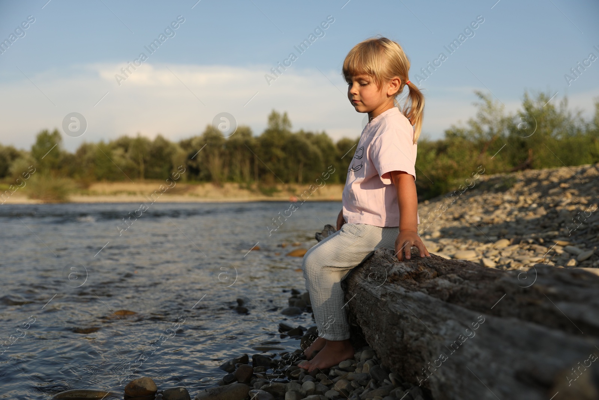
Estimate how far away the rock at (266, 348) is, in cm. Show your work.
Edge pixels: (252, 348), (284, 348)
True size ≈ 29.0 cm
Size in the image = 284 - 252 = 32 px
Focal length ≈ 410 px
Depth = focal length × true size / size in the image = 410 × 29.0 / 32 = 371.6 cm
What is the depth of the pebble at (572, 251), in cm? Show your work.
Edge pixels: (564, 246), (581, 252)
True size ≈ 22.2 cm
Size in the image = √((581 - 564)² + (252 - 246)²) = 18 px
Depth = focal length × true size / size in the image = 410 × 22.2 / 18 = 505.7 cm
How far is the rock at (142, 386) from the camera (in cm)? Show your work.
Edge pixels: (124, 389), (156, 386)
True size ≈ 22.2 cm
Size in the image = √((156 - 124)² + (389 - 386)²) = 32 px
Depth = focal length × true size / size in the image = 410 × 22.2 / 32 = 284.4 cm
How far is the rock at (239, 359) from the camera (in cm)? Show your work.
Edge pixels: (231, 360), (248, 358)
True size ≈ 14.0 cm
Size in the image = √((248 - 231)² + (360 - 358)²) = 17 px
Depth = focal length × true size / size in the image = 410 × 14.0 / 17 = 337.6 cm
